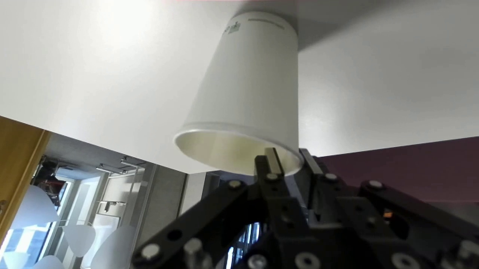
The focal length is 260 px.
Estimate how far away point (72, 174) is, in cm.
480.1
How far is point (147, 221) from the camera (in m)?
3.270
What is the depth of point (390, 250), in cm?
7.3
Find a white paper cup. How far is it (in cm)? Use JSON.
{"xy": [250, 82], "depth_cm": 14.0}
